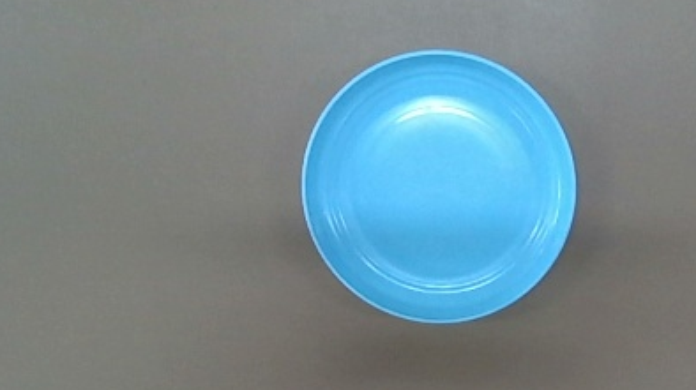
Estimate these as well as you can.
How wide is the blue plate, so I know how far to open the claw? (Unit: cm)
~19.5 centimetres
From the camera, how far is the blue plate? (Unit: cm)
~50.5 centimetres
